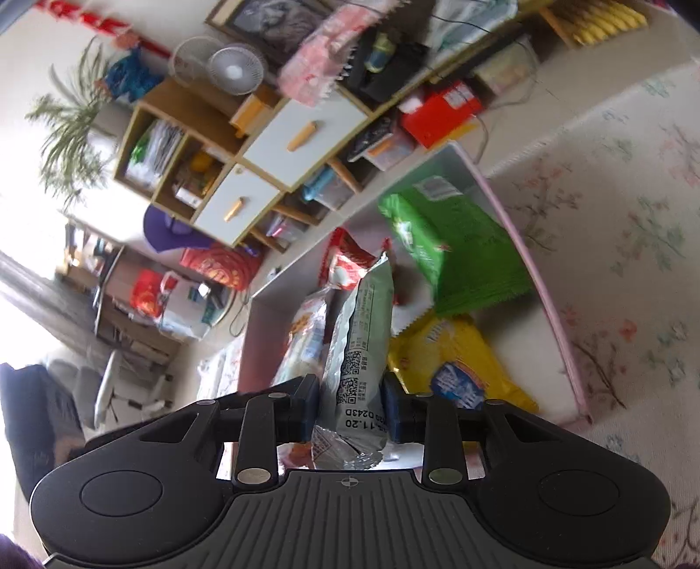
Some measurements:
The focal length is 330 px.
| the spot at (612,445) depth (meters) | 0.10 |
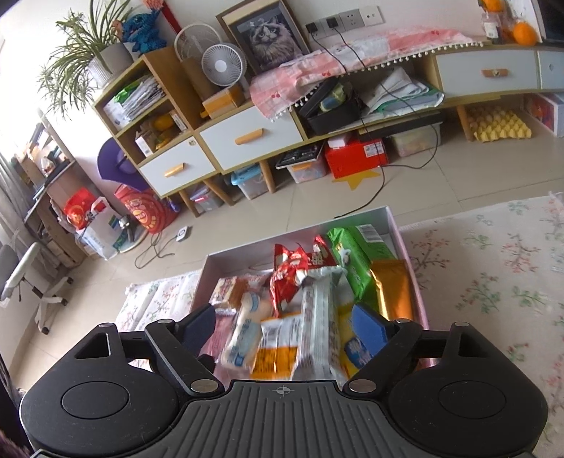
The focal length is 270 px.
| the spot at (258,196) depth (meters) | 1.23 |
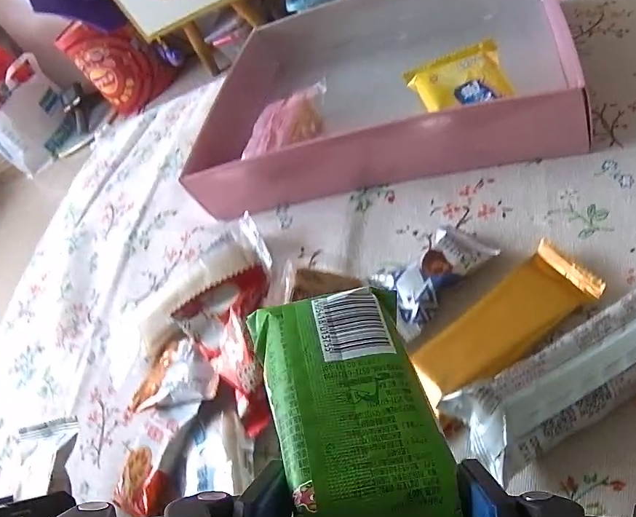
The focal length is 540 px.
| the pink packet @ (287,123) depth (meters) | 0.36 |
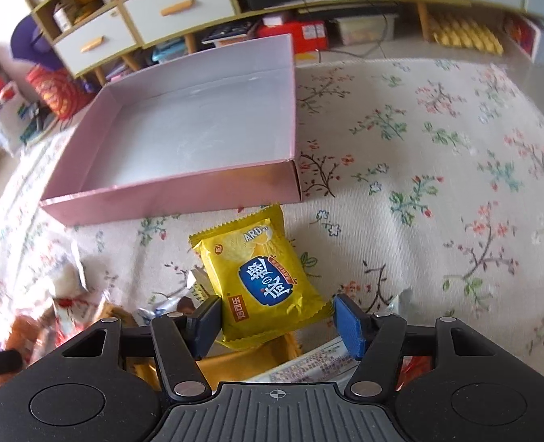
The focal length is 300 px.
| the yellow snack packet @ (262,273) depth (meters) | 0.15 |
